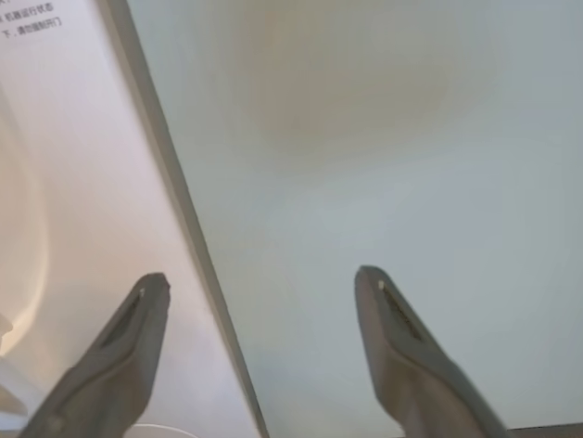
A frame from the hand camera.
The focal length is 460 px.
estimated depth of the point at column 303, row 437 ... 17.2 in.
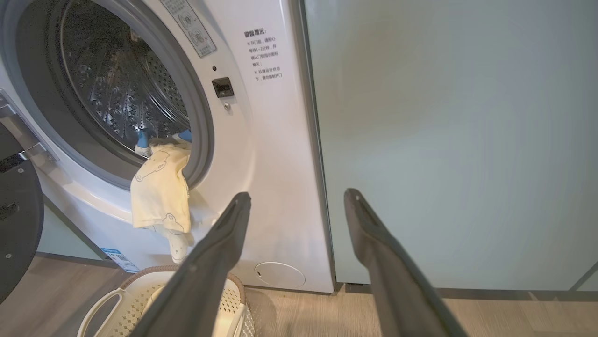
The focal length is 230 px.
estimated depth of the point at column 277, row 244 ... 16.5 in.
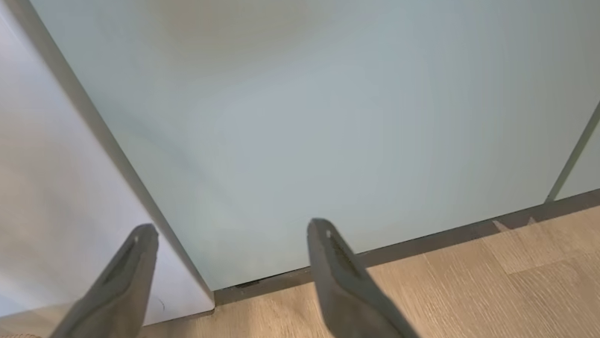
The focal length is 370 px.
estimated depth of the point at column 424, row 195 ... 16.0 in.
